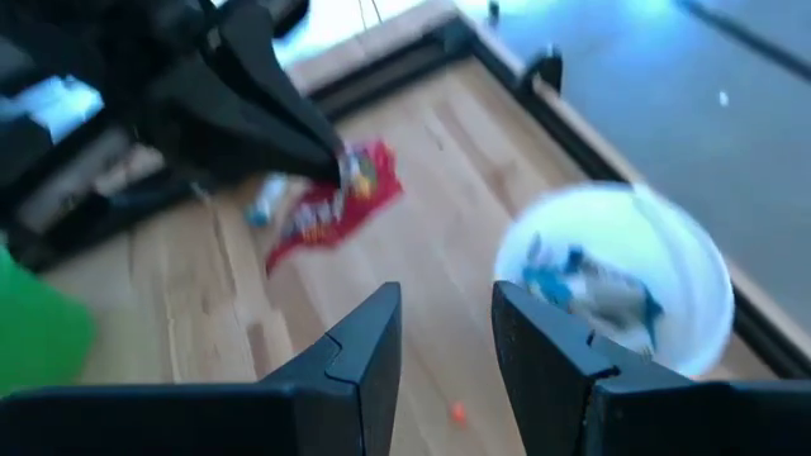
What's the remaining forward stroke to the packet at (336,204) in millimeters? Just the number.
66
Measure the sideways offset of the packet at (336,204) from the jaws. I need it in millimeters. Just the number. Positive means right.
-43
